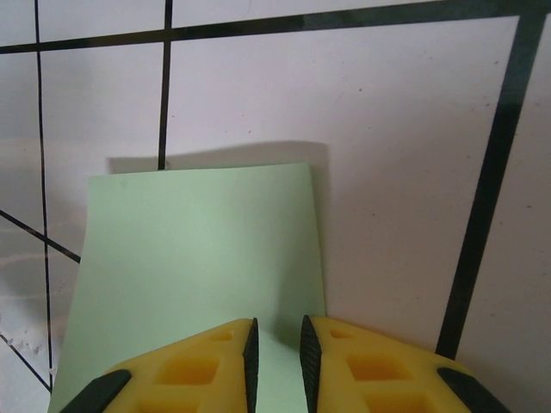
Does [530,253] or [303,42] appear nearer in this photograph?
[530,253]

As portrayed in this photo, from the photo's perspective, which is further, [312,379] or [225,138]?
[225,138]

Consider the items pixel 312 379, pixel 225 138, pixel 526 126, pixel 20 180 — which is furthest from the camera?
pixel 20 180

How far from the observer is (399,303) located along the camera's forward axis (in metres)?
0.078

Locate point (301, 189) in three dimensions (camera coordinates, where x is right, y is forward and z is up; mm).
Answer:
(7, 89, 5)

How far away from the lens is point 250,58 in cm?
9.4

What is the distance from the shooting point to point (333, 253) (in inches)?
3.41

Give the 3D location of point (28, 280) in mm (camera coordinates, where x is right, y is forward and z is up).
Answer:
(-154, 211, -44)

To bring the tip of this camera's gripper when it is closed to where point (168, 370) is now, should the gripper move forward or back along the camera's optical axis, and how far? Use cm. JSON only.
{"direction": "back", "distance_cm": 2.4}

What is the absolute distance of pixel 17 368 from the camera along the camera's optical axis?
244mm

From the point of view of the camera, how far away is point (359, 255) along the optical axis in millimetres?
83

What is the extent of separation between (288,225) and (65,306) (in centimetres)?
15.9

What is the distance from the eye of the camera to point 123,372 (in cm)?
6.4

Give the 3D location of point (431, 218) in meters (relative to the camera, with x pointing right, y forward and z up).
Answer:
(0.033, 0.072, -0.002)

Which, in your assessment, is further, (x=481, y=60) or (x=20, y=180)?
(x=20, y=180)

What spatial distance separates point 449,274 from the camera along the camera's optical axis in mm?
72

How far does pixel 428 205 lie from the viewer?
7.2 cm

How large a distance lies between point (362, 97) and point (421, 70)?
13 millimetres

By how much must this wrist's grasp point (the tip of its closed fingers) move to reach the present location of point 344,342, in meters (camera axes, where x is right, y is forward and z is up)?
(0.013, -0.020, 0.006)

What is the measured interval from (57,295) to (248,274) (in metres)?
0.146

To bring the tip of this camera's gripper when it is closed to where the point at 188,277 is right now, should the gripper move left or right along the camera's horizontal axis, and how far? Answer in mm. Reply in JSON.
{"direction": "left", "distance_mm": 32}

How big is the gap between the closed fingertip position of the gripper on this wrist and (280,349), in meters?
0.008

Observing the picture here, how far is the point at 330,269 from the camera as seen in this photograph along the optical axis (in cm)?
8.8

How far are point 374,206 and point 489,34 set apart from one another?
39 mm

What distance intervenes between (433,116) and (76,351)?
0.202 metres

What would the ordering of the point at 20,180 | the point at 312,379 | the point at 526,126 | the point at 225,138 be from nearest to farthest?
the point at 526,126 → the point at 312,379 → the point at 225,138 → the point at 20,180

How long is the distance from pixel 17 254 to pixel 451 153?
0.828ft
